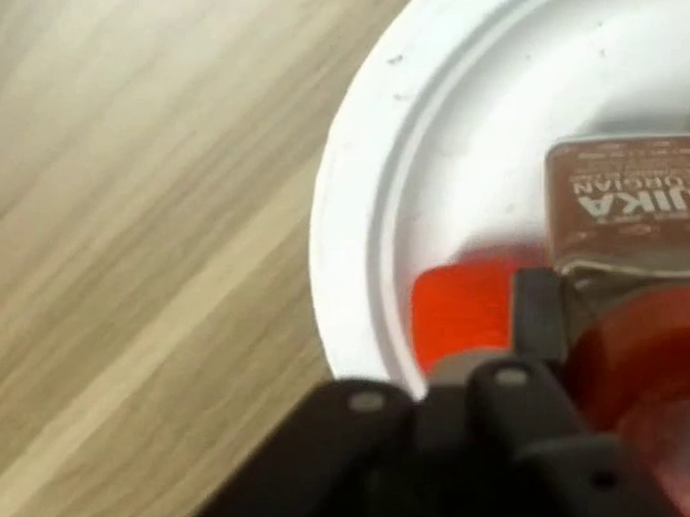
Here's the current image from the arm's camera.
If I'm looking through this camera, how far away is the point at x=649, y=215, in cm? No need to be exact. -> 17 cm
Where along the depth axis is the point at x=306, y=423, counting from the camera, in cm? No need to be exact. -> 12 cm
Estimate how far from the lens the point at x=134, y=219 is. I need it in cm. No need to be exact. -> 29 cm
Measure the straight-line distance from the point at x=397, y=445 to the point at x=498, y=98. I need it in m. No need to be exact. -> 0.15 m
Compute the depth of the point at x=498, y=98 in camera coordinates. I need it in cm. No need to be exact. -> 24 cm
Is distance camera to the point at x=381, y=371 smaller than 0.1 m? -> No
